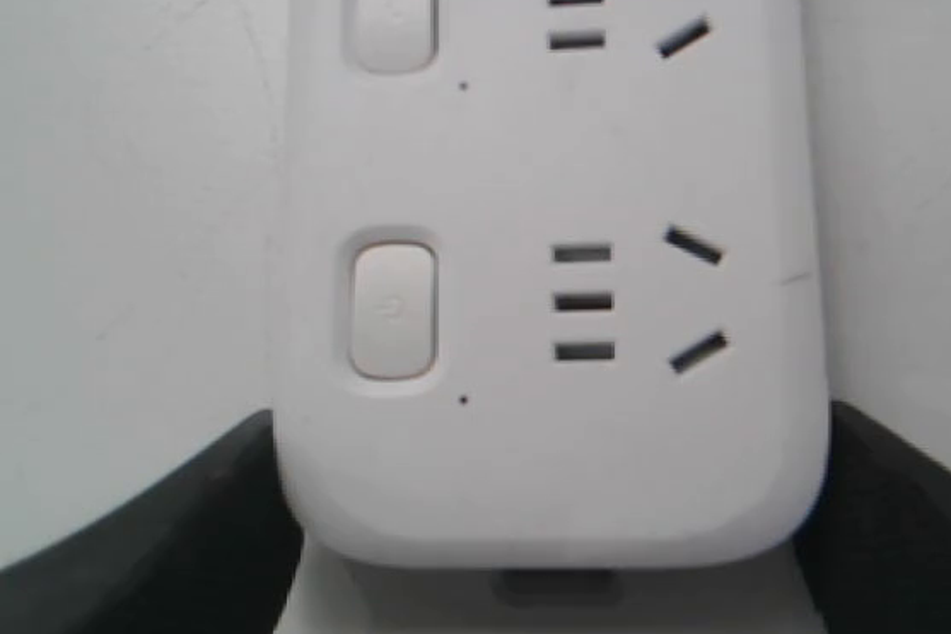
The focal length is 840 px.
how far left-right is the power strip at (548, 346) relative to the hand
0.1 cm to the left
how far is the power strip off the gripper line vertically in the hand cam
3.1 cm up
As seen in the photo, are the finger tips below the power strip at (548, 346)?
yes
